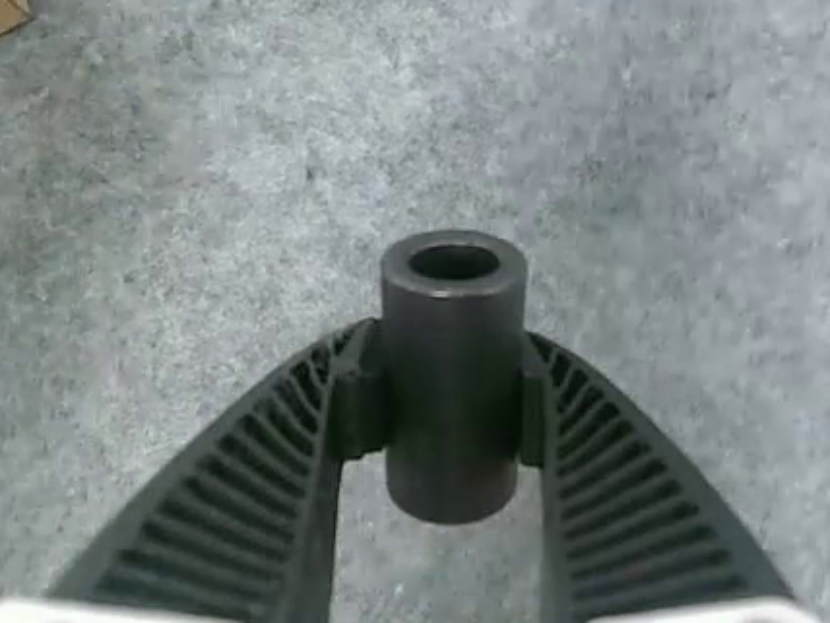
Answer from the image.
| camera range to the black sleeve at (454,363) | 11.3 cm. |
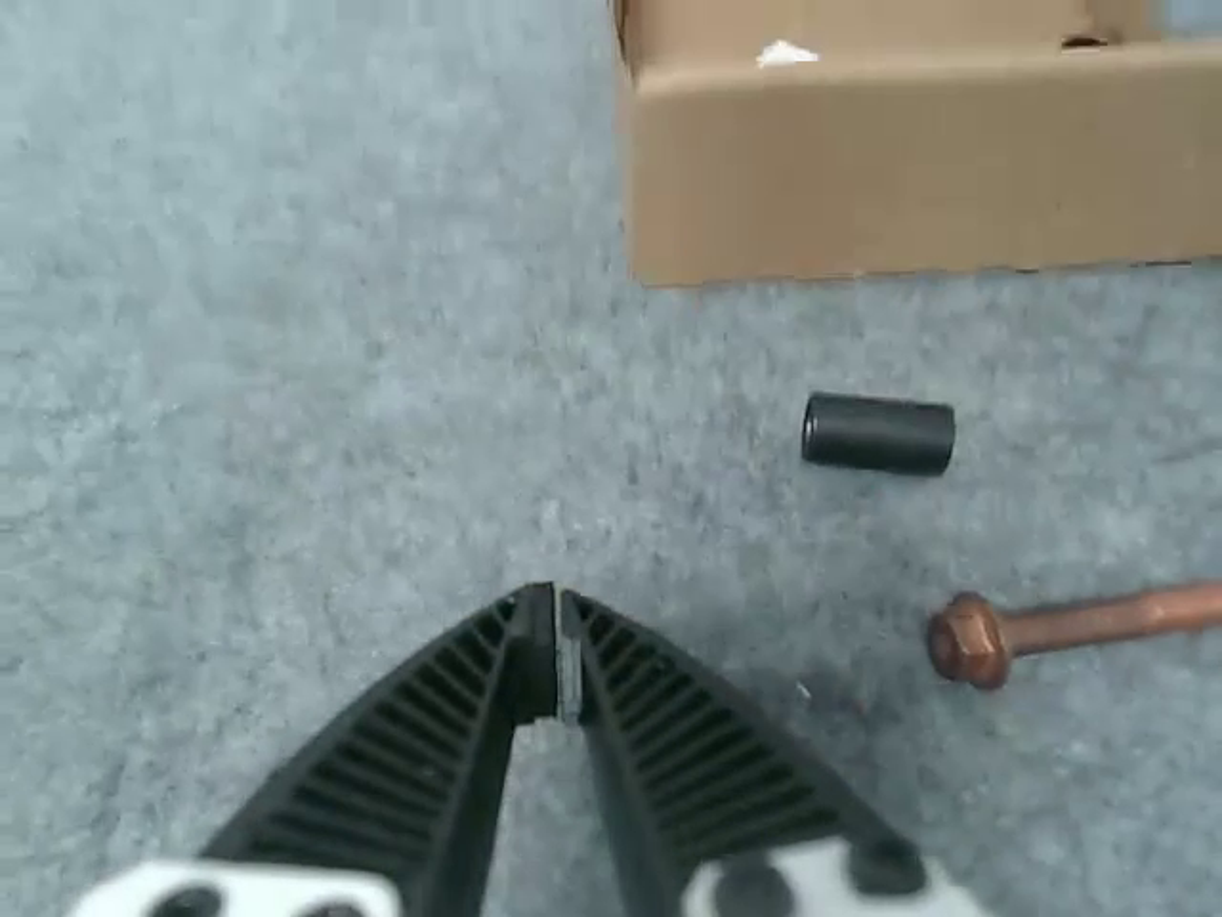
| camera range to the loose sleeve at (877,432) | 21.2 cm. |
